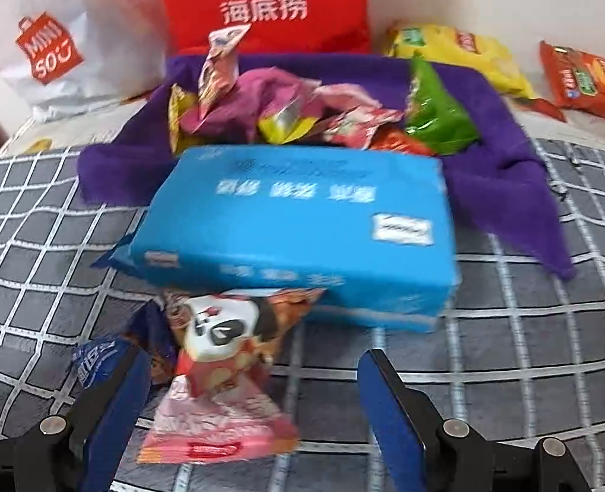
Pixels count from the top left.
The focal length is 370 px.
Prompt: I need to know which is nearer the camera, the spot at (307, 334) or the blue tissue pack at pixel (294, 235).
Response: blue tissue pack at pixel (294, 235)

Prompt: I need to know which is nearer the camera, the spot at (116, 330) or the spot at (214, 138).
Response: spot at (116, 330)

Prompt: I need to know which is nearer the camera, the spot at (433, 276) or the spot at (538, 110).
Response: spot at (433, 276)

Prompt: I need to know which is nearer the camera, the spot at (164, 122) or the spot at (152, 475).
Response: spot at (152, 475)

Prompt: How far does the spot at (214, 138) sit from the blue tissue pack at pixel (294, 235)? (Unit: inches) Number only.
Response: 5.6

